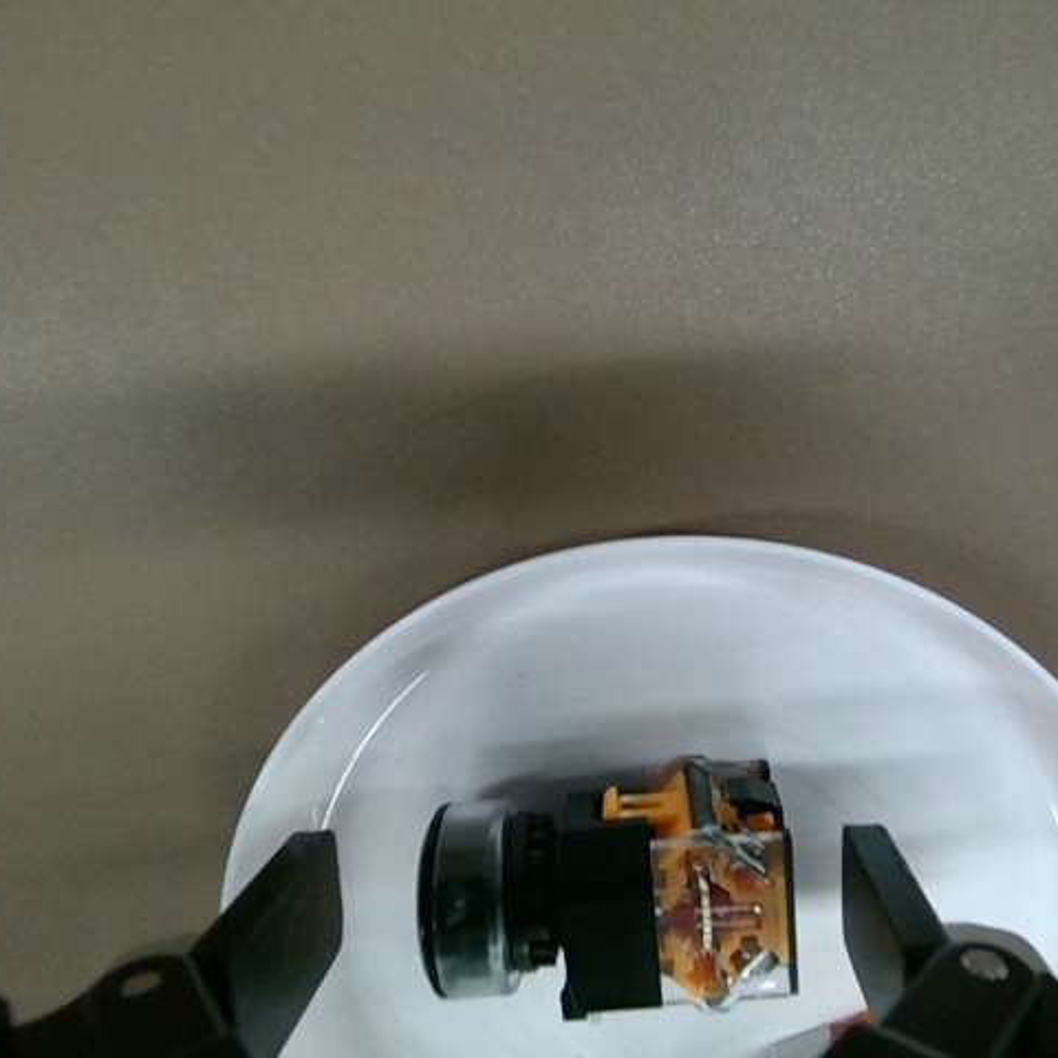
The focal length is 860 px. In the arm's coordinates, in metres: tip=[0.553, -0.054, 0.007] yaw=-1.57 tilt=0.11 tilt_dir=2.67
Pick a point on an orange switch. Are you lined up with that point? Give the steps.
Orange switch: pixel (622, 893)
Spot straight below the gripper: (590, 842)
Gap right in the image ≈ 0.008 m
Gap up in the image ≈ 0.000 m
Image right, in the arm's axes = (cos(yaw), sin(yaw)) = (cos(-1.57), sin(-1.57)) = (0.001, -1.000)
Image up, in the arm's axes = (-sin(yaw), cos(yaw)) = (1.000, 0.001)
Move = gap right × image right + gap up × image up = 0.008 × (0.001, -1.000) + 0.000 × (1.000, 0.001) = (0.000, -0.008) m
New position = tip + move = (0.553, -0.054) + (0.000, -0.008) = (0.553, -0.062) m
Length of the move = √(0.000² + (-0.008)²) = 0.008 m
Lined up (within 0.02 m)? 0.008 < 0.02, so yes
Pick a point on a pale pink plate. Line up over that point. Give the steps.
Pale pink plate: pixel (862, 664)
Spot straight below the gripper: (590, 842)
Gap right in the image ≈ 0.052 m
Gap up in the image ≈ 0.034 m
Image right, in the arm's axes = (cos(yaw), sin(yaw)) = (cos(-1.57), sin(-1.57)) = (0.001, -1.000)
Image up, in the arm's axes = (-sin(yaw), cos(yaw)) = (1.000, 0.001)
Move = gap right × image right + gap up × image up = 0.052 × (0.001, -1.000) + 0.034 × (1.000, 0.001) = (0.034, -0.052) m
New position = tip + move = (0.553, -0.054) + (0.034, -0.052) = (0.587, -0.106) m
Length of the move = √(0.034² + (-0.052)²) = 0.062 m
Lined up to begin with (within 0.02 m)? 0.062 ≥ 0.02, so no
